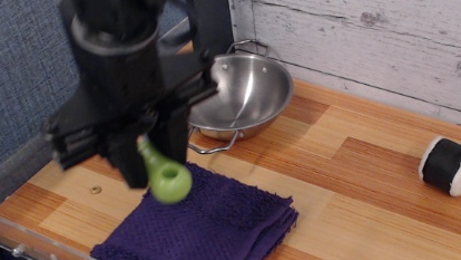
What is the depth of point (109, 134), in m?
0.362
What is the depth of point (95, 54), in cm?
32.0
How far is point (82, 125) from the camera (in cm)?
34.6
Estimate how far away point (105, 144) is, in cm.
36.5
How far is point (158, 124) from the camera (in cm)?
39.5
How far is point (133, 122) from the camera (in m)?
0.374
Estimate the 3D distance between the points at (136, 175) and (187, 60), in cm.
7.2
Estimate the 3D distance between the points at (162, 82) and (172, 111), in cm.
2.3
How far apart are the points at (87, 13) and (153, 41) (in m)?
0.032
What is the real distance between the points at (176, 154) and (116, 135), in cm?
4.6
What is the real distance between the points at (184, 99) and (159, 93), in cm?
2.1
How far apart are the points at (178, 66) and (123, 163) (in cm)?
6.2
